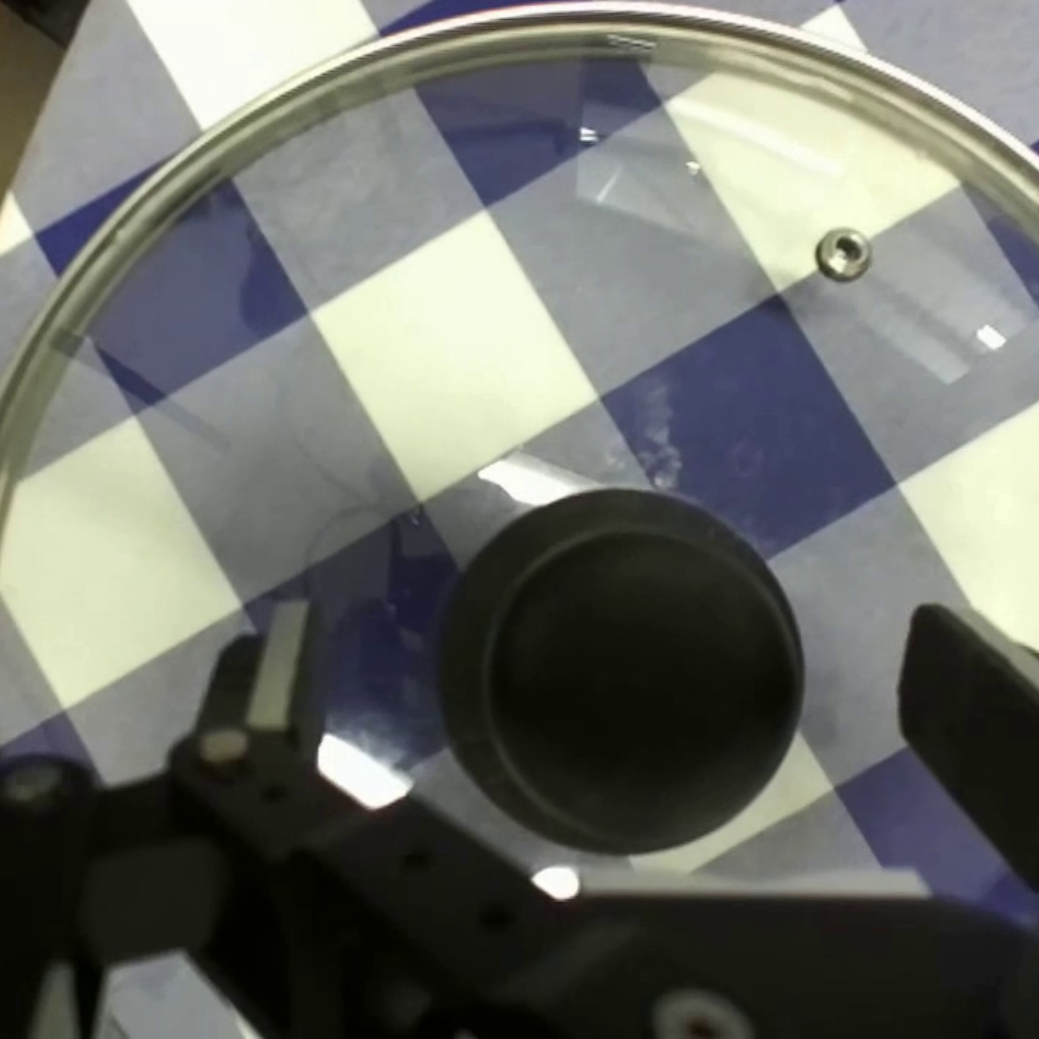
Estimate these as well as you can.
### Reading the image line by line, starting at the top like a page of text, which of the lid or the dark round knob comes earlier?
the lid

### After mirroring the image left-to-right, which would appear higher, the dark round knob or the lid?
the lid

